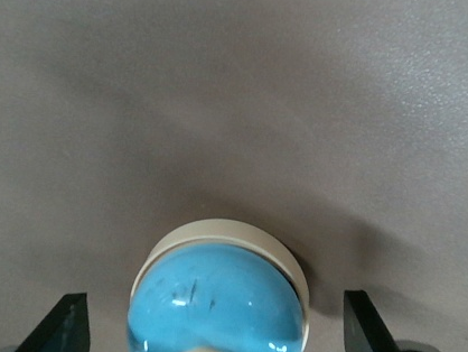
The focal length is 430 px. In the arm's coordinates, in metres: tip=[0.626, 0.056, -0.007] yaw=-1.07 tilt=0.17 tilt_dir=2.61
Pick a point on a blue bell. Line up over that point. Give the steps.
Blue bell: pixel (218, 320)
Where the gripper would land: (215, 299)
Gap right in the image ~ 0.009 m
Gap up in the image ~ 0.016 m, ignoring height (the point only appears below the landing spot because of the viewpoint)
Image right, in the arm's axes = (cos(yaw), sin(yaw)) = (cos(-1.07), sin(-1.07)) = (0.480, -0.877)
Image up, in the arm's axes = (-sin(yaw), cos(yaw)) = (0.877, 0.480)
Move = gap right * image right + gap up * image up = 0.009 * (0.480, -0.877) + 0.016 * (0.877, 0.480) = (0.018, 0.000) m
Goal = tip + move = (0.626, 0.056) + (0.018, 0.000) = (0.644, 0.056) m
Distance to move = sqrt(0.018**2 + 0.000**2) = 0.018 m
Lined up already (within 0.02 m)? 0.018 < 0.02, so yes
